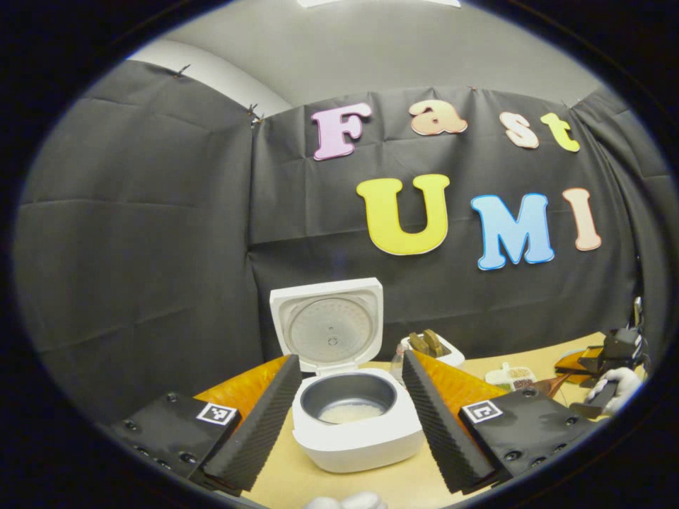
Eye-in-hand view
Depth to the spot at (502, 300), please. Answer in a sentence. The estimated depth of the spot at (502, 300) from the camera is 75.3 cm.
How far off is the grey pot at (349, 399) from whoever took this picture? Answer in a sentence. The camera depth at the grey pot at (349, 399) is 52.4 cm.
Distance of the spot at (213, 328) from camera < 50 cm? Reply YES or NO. NO
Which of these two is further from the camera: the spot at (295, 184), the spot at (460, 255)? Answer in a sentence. Checking the spot at (295, 184) against the spot at (460, 255), the farther from the camera turns out to be the spot at (295, 184).
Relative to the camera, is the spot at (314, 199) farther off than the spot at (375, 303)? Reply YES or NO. YES
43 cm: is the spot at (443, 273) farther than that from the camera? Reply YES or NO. YES
